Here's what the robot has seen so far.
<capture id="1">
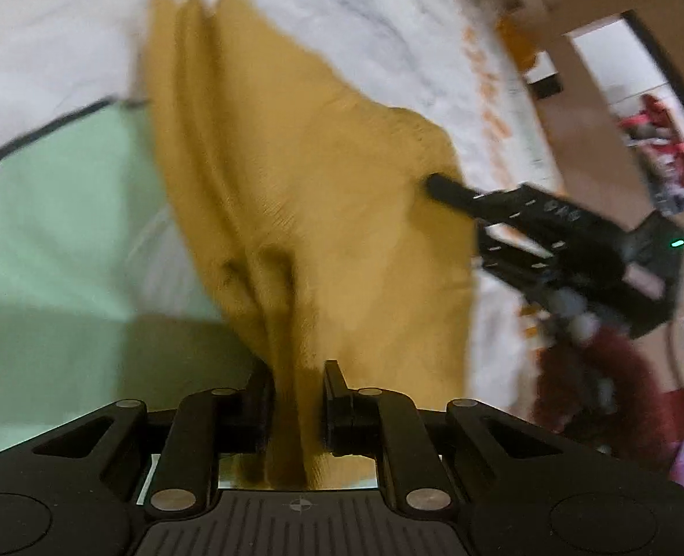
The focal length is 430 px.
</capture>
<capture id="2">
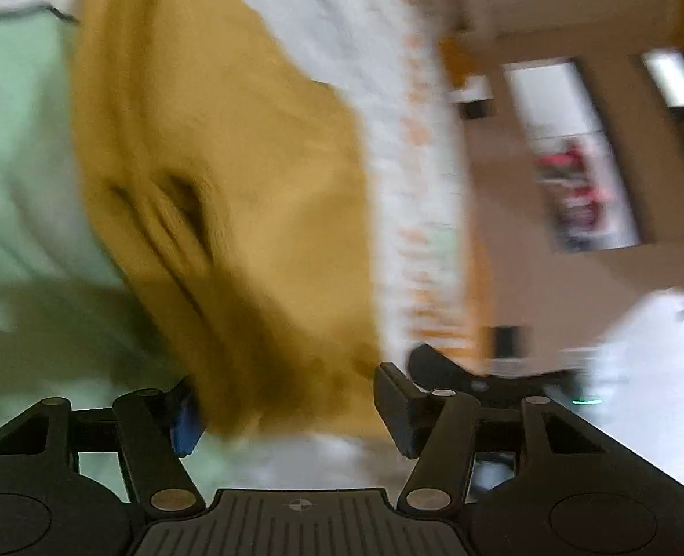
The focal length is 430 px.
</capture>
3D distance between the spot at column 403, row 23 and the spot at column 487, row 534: 77.7 centimeters
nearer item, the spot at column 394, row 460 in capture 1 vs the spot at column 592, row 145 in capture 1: the spot at column 394, row 460 in capture 1
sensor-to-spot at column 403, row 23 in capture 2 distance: 65.8 centimeters
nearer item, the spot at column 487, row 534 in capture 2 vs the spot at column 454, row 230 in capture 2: the spot at column 487, row 534 in capture 2
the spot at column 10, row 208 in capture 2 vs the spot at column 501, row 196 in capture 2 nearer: the spot at column 10, row 208 in capture 2
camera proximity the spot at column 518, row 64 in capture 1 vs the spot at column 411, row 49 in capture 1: the spot at column 411, row 49 in capture 1
